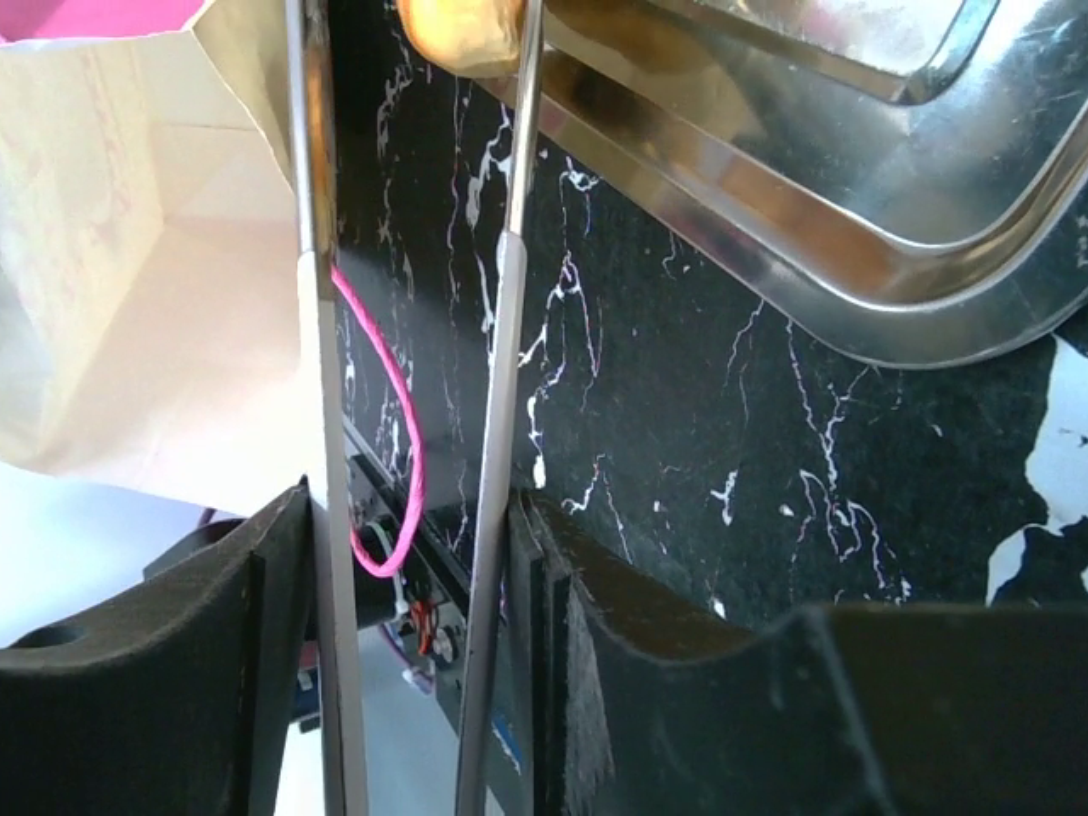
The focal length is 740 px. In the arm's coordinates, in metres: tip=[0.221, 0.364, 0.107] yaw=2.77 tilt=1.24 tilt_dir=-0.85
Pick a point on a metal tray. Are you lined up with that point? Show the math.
Metal tray: pixel (908, 165)
Where the gripper would land if lowered vertically: (752, 429)
Error right in the picture ~ 0.026 m
Error up in the picture ~ 0.065 m
Picture right, in the arm's axes = (cos(yaw), sin(yaw)) = (cos(2.77), sin(2.77)) = (-0.932, 0.363)
Picture up, in the arm's axes = (-sin(yaw), cos(yaw)) = (-0.363, -0.932)
Move = error right * picture right + error up * picture up = 0.026 * (-0.932, 0.363) + 0.065 * (-0.363, -0.932) = (-0.048, -0.051) m
Goal = tip + move = (0.221, 0.364) + (-0.048, -0.051) = (0.173, 0.313) m
Distance to move = sqrt((-0.048)**2 + (-0.051)**2) = 0.070 m
Lined up (within 0.02 m)? 0.070 >= 0.02, so no
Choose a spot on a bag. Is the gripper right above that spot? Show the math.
Bag: pixel (113, 356)
Where the gripper would land if lowered vertically: (752, 429)
Error right in the picture ~ -0.213 m
Error up in the picture ~ -0.032 m, ignoring height (the point only appears above the landing spot because of the viewpoint)
Picture right, in the arm's axes = (cos(yaw), sin(yaw)) = (cos(2.77), sin(2.77)) = (-0.932, 0.363)
Picture up, in the arm's axes = (-sin(yaw), cos(yaw)) = (-0.363, -0.932)
Move = error right * picture right + error up * picture up = -0.213 * (-0.932, 0.363) + (-0.032) * (-0.363, -0.932) = (0.210, -0.047) m
Goal = tip + move = (0.221, 0.364) + (0.210, -0.047) = (0.431, 0.317) m
Distance to move = sqrt(0.210**2 + (-0.047)**2) = 0.215 m
Lined up (within 0.02 m)? 0.215 >= 0.02, so no
